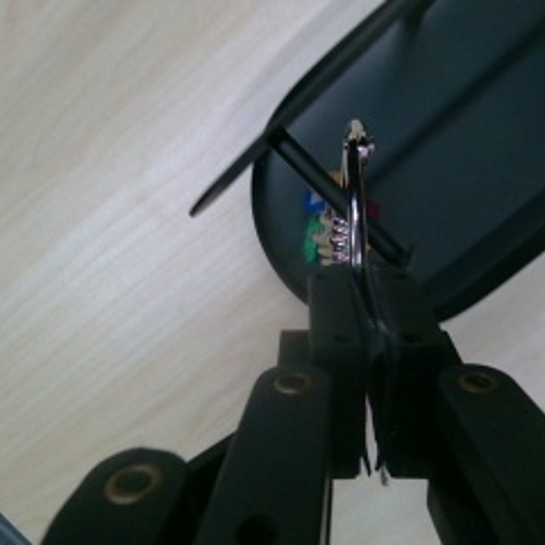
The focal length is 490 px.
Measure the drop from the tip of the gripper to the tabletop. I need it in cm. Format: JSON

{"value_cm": 18.2}

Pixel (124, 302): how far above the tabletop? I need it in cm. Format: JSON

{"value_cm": 0.0}

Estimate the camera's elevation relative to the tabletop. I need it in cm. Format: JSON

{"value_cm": 29.2}

